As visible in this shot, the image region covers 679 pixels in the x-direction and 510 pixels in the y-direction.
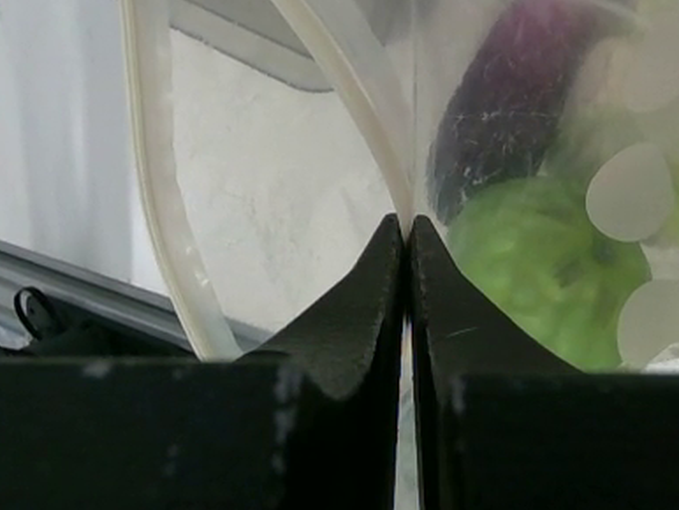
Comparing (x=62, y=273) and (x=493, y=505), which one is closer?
(x=493, y=505)

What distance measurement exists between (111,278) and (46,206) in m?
0.097

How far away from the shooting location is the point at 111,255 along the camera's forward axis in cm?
60.2

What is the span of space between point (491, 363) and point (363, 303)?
0.027 metres

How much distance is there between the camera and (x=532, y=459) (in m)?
0.034

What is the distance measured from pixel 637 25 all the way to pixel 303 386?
317 millimetres

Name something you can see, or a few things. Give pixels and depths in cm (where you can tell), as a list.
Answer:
- zipper [129, 32]
- zip-top bag [628, 32]: 30.0 cm

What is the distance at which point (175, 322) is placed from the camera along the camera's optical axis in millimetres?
573

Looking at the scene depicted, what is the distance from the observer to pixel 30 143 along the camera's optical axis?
0.634 m

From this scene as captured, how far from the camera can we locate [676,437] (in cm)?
3.4

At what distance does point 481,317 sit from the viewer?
9.6 centimetres

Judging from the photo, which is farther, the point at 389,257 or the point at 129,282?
the point at 129,282

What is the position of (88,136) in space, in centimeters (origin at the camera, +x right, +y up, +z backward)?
(-20.6, 9.9, -58.4)

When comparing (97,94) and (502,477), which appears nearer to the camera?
(502,477)

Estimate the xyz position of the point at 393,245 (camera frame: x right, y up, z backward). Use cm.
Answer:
(0.9, 0.3, -13.1)

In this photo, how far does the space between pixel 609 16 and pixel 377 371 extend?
0.920ft

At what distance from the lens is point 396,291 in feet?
0.370

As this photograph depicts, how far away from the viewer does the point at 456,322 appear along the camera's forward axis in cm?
9.4
